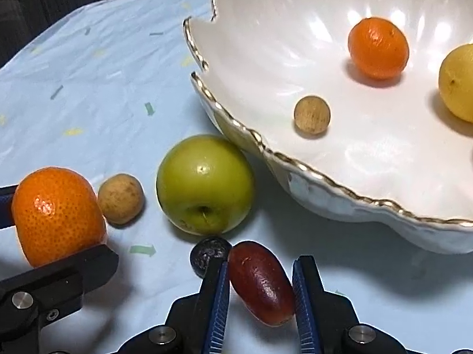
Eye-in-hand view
If the camera focused exactly on the small tan fruit located at x=121, y=199, would the dark red date be blurred because it lies in front of the focus or behind the focus?
a: behind the focus
b: in front of the focus
b
Cutting a strip off one side of this photo to lose the green apple but keep the small tan fruit located at x=121, y=199, which side should I cut, right or left?
a: right
b: left
a
If you extend the line from the green apple through the small tan fruit located at x=121, y=199 beyond the small tan fruit located at x=121, y=199, does it keep heading left or right horizontally?
a: right
b: left
b
